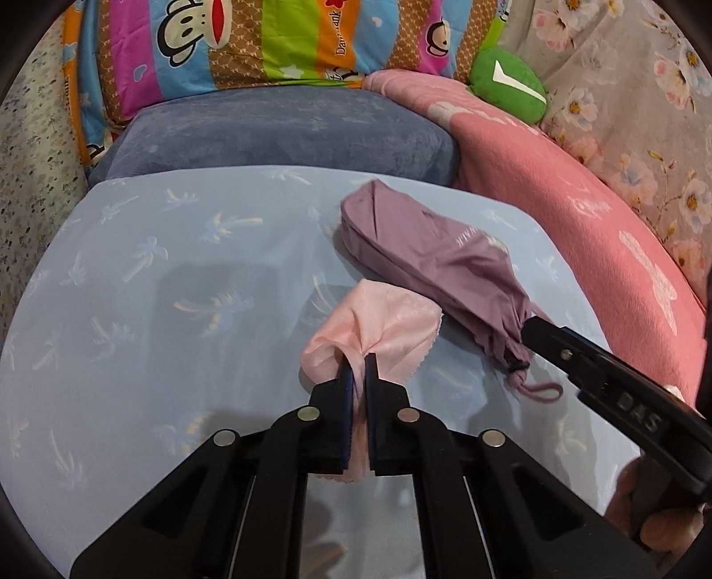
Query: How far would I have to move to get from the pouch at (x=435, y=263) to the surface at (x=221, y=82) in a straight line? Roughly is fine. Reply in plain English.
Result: 715 millimetres or so.
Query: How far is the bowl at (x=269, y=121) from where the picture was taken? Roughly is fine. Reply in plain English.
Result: I can't find the bowl in this picture.
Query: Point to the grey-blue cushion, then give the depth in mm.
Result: (x=285, y=133), 374 millimetres
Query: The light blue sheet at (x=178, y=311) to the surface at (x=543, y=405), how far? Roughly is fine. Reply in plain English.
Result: ~272 millimetres
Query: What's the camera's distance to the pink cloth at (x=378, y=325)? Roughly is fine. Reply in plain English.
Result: 127 millimetres or so.
